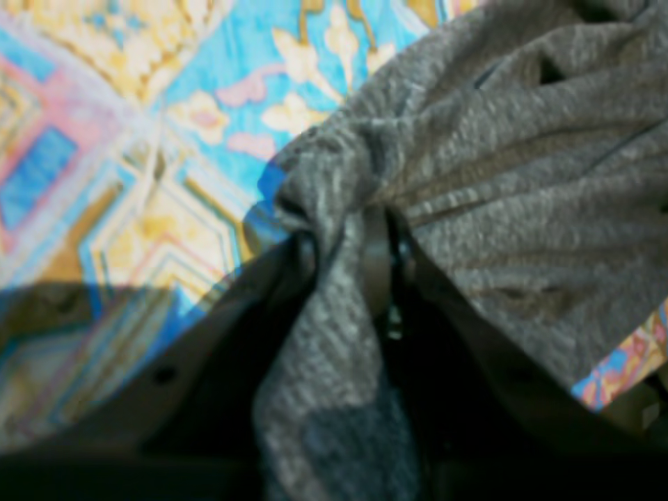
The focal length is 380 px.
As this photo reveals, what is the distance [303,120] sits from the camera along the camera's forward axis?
137 mm

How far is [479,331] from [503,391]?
16 millimetres

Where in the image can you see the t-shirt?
[562, 174]

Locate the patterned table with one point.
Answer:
(40,139)

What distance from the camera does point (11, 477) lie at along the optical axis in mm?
41

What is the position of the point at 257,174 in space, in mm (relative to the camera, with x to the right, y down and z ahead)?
(-26, -26, 131)

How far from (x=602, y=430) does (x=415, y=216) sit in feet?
0.301

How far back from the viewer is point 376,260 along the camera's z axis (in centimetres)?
9.9

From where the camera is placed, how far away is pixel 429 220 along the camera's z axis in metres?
0.139

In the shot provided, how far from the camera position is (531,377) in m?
0.062

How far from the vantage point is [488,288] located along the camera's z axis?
5.71 inches

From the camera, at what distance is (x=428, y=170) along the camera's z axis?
0.135m

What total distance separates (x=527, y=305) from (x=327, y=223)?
101 millimetres

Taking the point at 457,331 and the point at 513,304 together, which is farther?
the point at 513,304

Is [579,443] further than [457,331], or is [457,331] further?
[457,331]

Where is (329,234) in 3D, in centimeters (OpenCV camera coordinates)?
(-0.1, -0.4, 10.5)

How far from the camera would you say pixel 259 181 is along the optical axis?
0.432 ft
